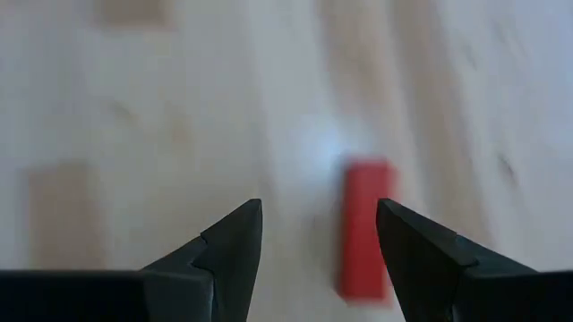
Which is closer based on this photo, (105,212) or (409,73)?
(105,212)

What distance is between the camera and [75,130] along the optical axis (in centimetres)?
16.1

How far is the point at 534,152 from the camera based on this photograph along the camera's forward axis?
0.18 metres

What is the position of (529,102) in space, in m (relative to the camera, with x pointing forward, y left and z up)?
(0.183, -0.152, 0.038)

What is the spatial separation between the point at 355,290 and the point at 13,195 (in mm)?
187

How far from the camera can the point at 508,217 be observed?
172 mm

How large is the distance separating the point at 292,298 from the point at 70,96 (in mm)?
168

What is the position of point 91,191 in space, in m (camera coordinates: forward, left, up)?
(0.158, 0.108, -0.016)

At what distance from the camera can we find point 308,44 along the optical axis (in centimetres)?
17.8

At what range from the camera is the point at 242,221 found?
3.33 inches

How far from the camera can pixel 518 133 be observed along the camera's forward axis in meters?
0.18

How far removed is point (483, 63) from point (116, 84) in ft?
0.74

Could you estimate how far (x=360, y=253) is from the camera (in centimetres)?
14.8

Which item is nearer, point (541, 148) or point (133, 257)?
point (133, 257)

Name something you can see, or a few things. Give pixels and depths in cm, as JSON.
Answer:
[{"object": "red block", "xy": [366, 227], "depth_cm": 15.0}]

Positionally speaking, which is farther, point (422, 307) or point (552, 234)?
point (552, 234)

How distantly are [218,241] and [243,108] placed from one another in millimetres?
111

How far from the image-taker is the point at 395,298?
0.531ft
